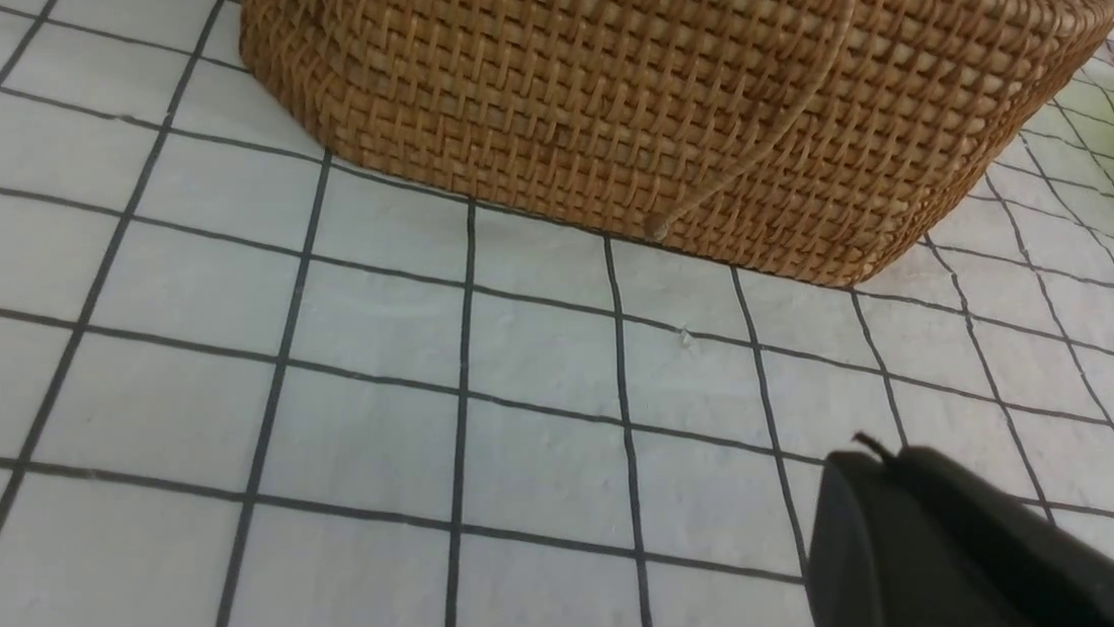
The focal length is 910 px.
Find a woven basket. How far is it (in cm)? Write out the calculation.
Position in the image: (642, 83)
Edges: (276, 98), (1049, 98)
Span in the image = 1049 - 276 = 773 px
Physical span ≈ 24.1 cm
Depth = focal length × physical span / span in the image = 910 × 24.1 / 773 = 28.4 cm
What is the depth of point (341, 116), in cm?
28.0
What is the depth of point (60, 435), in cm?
20.7
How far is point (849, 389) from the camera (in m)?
0.305
